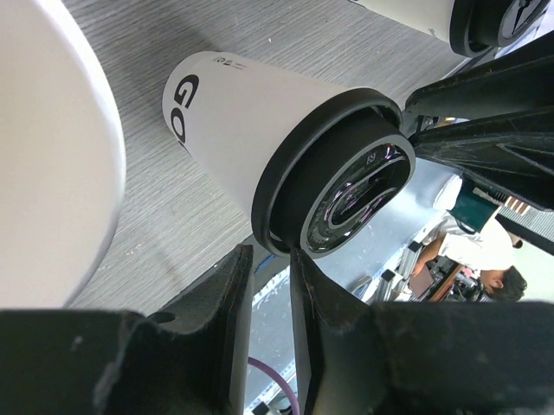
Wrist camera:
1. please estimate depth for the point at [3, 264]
The camera is 76 millimetres from the point at [3, 264].
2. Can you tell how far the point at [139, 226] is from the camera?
239 millimetres or so.
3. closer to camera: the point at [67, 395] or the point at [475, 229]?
That would be the point at [67, 395].
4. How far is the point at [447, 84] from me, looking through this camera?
Looks like 153 millimetres.
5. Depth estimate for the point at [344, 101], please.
Somewhere near 131 millimetres.
